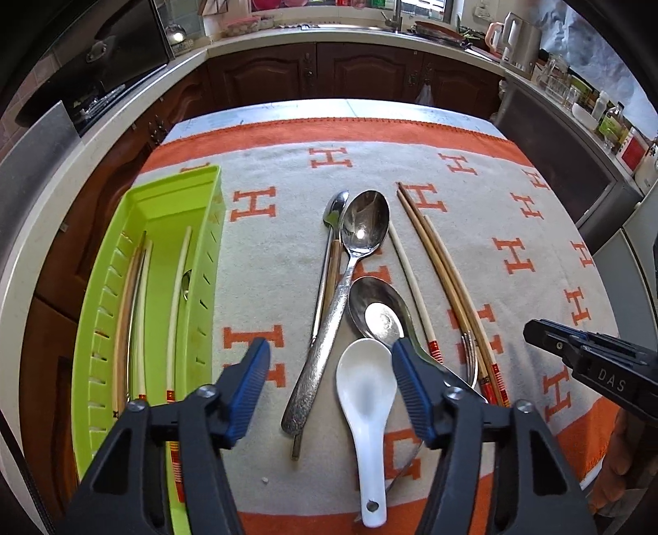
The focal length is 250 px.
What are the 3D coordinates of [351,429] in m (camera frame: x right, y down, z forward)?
(0.015, 0.095, 0.138)

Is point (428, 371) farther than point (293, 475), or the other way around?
point (293, 475)

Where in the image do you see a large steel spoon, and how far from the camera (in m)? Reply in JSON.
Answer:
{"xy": [353, 246], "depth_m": 0.205}

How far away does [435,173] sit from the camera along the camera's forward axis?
271 mm

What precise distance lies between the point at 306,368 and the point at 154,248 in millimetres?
190

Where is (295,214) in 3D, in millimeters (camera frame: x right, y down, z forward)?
(-30, -60, 232)

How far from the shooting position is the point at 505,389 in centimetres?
14.8

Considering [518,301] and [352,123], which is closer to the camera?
[518,301]

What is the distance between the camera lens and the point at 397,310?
0.182 m

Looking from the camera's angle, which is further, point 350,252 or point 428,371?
point 350,252

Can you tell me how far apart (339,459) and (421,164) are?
1.036ft

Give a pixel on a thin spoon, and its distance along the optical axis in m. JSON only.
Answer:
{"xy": [335, 217], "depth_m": 0.222}

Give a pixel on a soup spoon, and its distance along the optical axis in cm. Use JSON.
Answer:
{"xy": [376, 312], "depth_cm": 18.2}

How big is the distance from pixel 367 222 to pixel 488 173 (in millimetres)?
231

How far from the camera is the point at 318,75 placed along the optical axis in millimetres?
640

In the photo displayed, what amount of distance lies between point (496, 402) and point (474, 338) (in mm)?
57

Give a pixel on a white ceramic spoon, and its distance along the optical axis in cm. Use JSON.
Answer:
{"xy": [365, 395], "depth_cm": 15.2}

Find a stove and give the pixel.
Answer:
[82, 82]

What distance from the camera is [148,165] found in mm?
290

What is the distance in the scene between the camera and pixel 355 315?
0.178 metres

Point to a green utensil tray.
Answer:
(103, 312)

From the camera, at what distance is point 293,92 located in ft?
2.249

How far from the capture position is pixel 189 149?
29.9 cm
